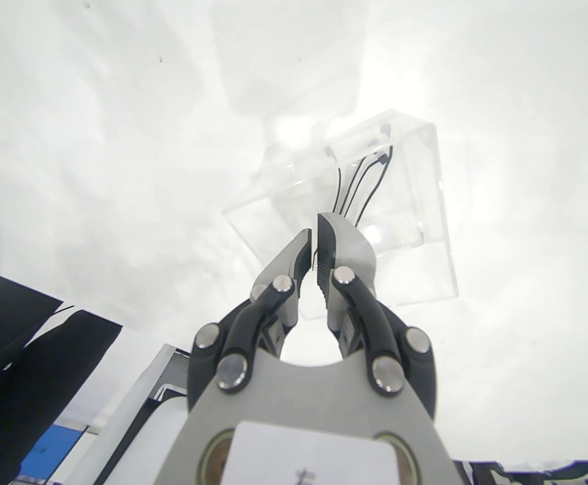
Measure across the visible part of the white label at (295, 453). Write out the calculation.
Actual size ≈ 3.4 cm
Opposite edges: (229, 453), (394, 453)
Size in the image = 394 - 229 = 165 px
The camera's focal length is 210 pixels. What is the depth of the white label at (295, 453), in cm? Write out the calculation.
Distance from the camera = focal length × actual size / size in the image = 210 × 3.4 / 165 = 4.3 cm
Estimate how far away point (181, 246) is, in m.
0.172
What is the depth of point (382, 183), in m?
0.122
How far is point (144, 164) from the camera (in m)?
0.133
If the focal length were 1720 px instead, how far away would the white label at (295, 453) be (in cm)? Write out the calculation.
Distance from the camera = focal length × actual size / size in the image = 1720 × 3.4 / 165 = 35.4 cm
